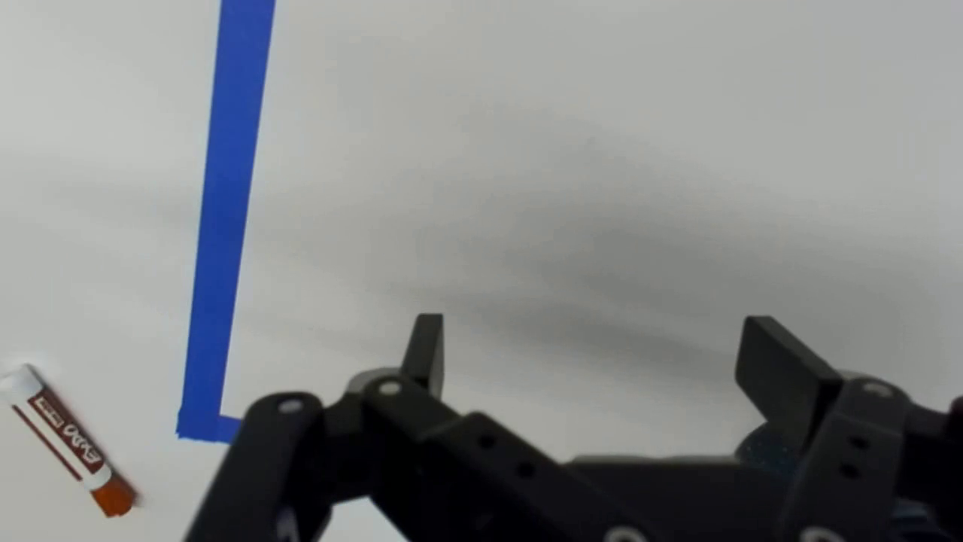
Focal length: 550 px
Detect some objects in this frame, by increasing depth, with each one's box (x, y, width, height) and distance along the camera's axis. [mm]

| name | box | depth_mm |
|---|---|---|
| blue tape | [176, 0, 99, 443] | 255 |
| orange expo marker | [0, 365, 136, 152] | 336 |

